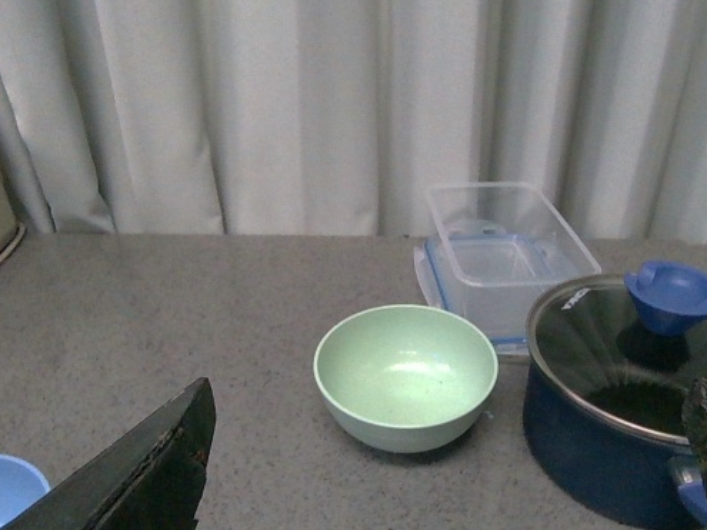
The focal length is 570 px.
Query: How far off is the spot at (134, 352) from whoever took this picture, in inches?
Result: Roughly 21.0 inches
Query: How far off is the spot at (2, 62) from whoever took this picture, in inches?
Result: Roughly 23.9 inches
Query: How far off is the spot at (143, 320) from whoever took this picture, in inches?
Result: Roughly 22.7 inches
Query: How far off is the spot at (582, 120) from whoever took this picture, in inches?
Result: Roughly 26.0 inches
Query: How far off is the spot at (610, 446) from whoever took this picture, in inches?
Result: Roughly 13.0 inches
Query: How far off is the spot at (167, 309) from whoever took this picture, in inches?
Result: Roughly 23.3 inches
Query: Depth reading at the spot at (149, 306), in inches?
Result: Roughly 23.6 inches
